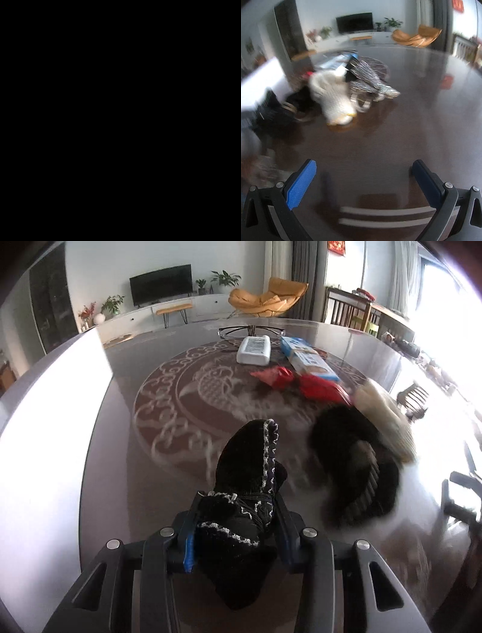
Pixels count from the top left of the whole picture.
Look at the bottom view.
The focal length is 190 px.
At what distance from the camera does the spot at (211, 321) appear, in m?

0.445 m.

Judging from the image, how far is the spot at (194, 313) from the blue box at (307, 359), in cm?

266.1 cm.

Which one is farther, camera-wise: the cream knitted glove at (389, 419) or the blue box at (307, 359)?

The blue box.

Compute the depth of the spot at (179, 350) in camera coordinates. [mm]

309 mm.

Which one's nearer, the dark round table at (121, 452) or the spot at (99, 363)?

The dark round table at (121, 452).

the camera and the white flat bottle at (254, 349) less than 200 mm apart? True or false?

False.

